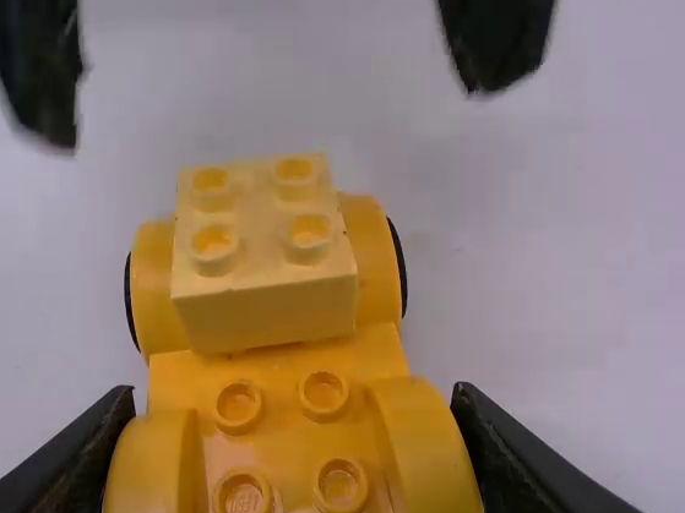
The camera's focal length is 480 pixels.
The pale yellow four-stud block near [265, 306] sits 1.0 inches from the gripper's fingertips.
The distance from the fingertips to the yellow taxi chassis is 0.4 inches.
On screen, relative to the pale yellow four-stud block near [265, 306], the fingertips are lower.
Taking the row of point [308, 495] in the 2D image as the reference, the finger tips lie above it.
